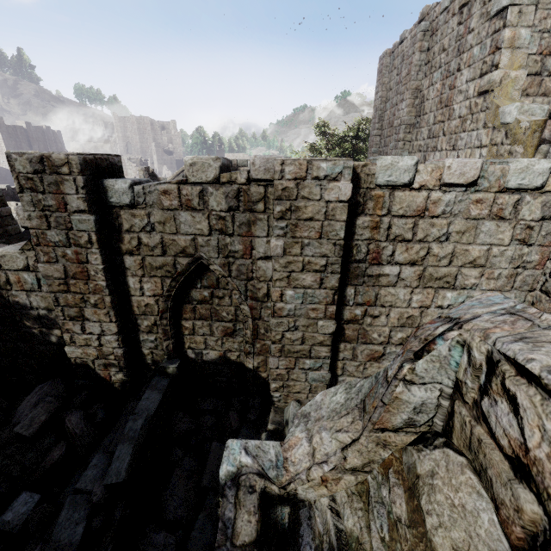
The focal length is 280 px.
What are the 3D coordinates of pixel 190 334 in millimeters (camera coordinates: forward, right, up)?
(6676, -2055, -1429)

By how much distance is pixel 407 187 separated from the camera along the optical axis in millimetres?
4914

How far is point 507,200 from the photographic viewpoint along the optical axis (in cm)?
492

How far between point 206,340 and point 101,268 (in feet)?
9.10

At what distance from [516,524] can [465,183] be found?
5292 mm

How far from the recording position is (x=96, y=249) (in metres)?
5.30

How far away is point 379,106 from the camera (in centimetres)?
1639

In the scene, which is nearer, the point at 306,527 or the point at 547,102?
the point at 306,527

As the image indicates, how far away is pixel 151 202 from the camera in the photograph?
525 cm

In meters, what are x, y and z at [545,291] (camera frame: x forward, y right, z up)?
(5.36, 5.25, -0.31)

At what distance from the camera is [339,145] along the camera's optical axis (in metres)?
25.3

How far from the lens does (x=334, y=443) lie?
1471 mm

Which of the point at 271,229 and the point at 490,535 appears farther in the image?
the point at 271,229

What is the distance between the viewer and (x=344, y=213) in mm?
4797

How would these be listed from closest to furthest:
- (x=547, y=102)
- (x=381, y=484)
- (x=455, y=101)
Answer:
(x=381, y=484) → (x=547, y=102) → (x=455, y=101)

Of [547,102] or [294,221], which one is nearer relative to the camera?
[294,221]

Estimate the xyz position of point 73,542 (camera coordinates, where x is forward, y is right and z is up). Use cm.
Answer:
(404, -296, -392)

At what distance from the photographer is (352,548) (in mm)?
1271

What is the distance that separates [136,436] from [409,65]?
16.3 metres

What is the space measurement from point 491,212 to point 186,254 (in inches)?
229

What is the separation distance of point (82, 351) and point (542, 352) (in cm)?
762

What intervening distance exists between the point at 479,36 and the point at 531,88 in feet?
7.06

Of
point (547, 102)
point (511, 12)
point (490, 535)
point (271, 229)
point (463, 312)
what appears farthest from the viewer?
point (547, 102)
